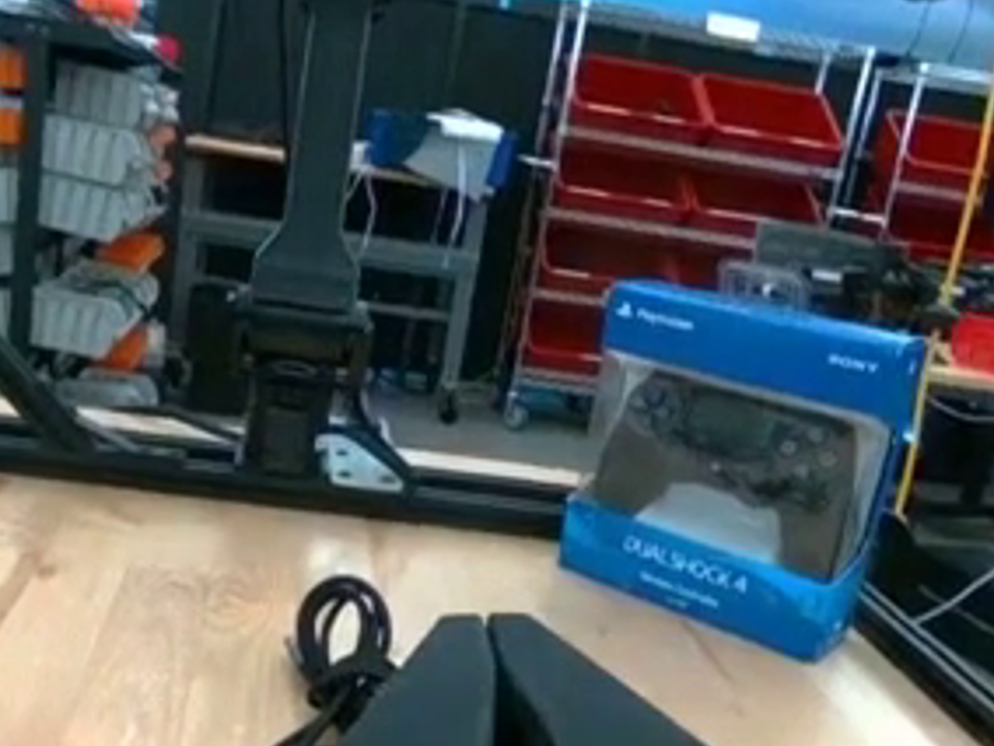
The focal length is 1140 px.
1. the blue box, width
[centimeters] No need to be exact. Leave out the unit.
17
